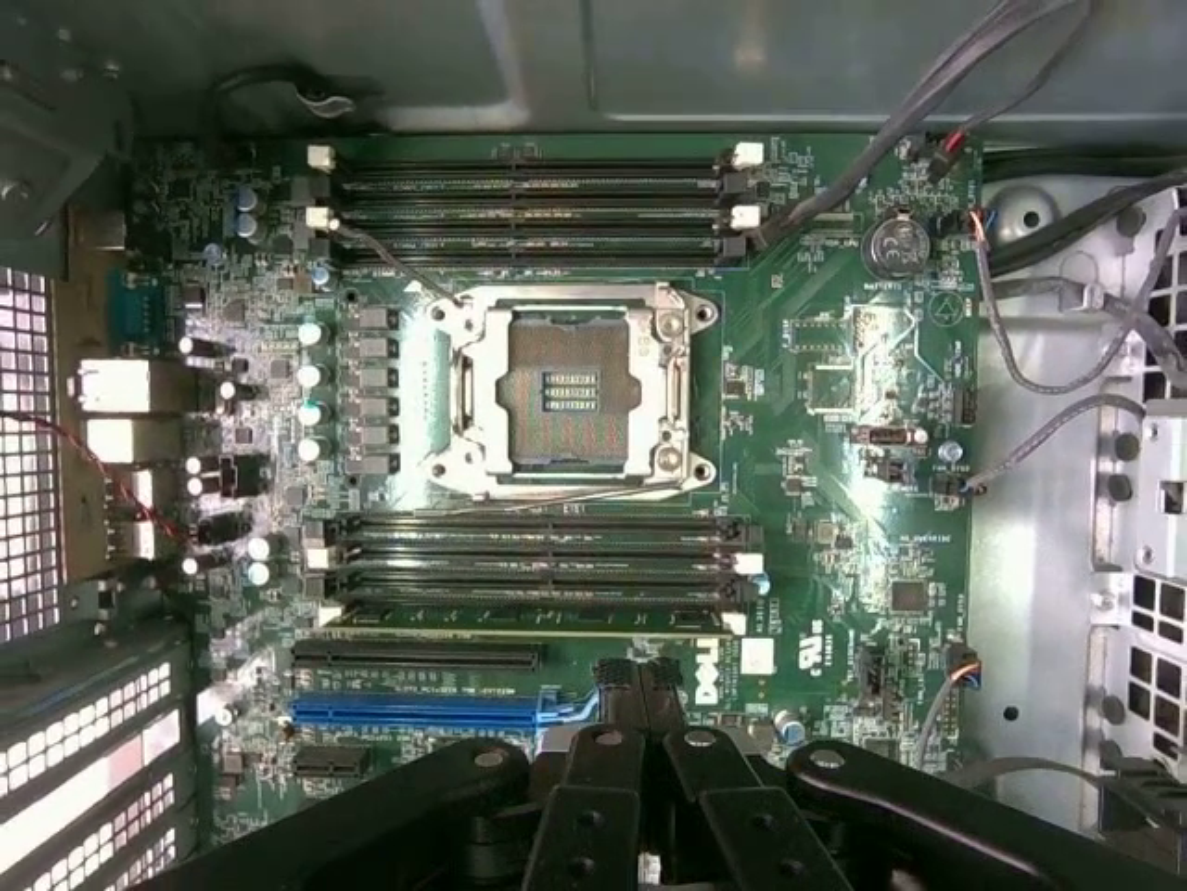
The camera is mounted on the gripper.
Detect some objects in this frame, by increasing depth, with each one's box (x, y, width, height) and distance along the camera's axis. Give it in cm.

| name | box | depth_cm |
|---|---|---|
| gray cable | [963, 394, 181, 98] | 23.7 |
| cylindrical capacitor | [862, 212, 69, 68] | 24.9 |
| cylindrical capacitor | [178, 336, 50, 22] | 25.5 |
| cylindrical capacitor | [219, 381, 39, 20] | 25.5 |
| cylindrical capacitor | [234, 184, 26, 28] | 25.6 |
| cylindrical capacitor | [184, 455, 37, 20] | 25.7 |
| cylindrical capacitor | [297, 321, 31, 26] | 25.8 |
| cylindrical capacitor | [185, 475, 36, 22] | 25.8 |
| cylindrical capacitor | [295, 364, 35, 26] | 25.8 |
| black PCIe slot | [341, 191, 377, 28] | 25.9 |
| cylindrical capacitor | [297, 401, 33, 26] | 25.9 |
| blue PCIe slot | [291, 692, 260, 39] | 26.0 |
| cylindrical capacitor | [180, 553, 48, 24] | 26.0 |
| cylindrical capacitor | [297, 438, 33, 26] | 26.0 |
| green computer motherboard | [111, 134, 868, 709] | 26.1 |
| cylindrical capacitor | [247, 535, 31, 27] | 26.2 |
| cylindrical capacitor | [245, 562, 26, 25] | 26.3 |
| black PCIe slot | [291, 637, 254, 35] | 26.3 |
| cylindrical capacitor | [195, 510, 55, 36] | 26.6 |

